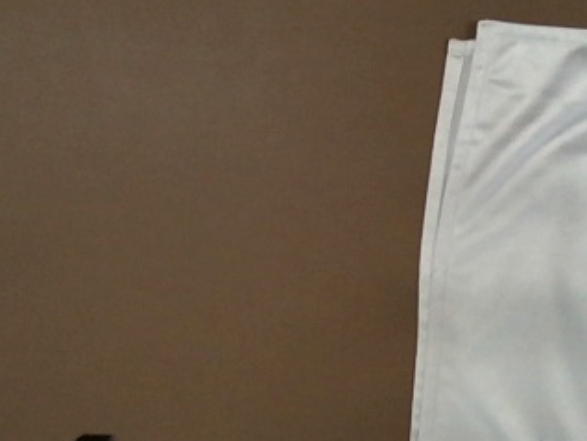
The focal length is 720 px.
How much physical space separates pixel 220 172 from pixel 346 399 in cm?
19.1

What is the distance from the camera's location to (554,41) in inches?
19.12

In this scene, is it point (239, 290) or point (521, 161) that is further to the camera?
point (239, 290)

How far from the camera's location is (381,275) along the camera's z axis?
1.708 ft

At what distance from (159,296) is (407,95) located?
231 mm

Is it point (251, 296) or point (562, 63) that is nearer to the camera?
point (562, 63)

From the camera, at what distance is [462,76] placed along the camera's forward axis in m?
0.497

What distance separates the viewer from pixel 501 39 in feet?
1.606

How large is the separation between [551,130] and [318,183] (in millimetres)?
171

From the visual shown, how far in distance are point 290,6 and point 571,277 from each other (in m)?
0.282

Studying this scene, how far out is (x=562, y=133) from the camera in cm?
49.4

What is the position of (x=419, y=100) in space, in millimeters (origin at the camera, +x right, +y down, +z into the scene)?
(91, -86, 503)

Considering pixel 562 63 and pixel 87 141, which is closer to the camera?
pixel 562 63

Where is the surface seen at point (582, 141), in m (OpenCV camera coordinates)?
(0.208, -0.057, 0.493)

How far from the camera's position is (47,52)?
52.4 centimetres

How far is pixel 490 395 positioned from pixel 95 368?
0.293 m

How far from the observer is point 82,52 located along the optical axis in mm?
522

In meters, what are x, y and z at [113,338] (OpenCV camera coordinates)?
(-0.130, 0.086, 0.544)

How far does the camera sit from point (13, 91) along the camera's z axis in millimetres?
529

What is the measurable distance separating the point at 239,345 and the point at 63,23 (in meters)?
0.262

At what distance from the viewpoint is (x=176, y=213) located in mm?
529
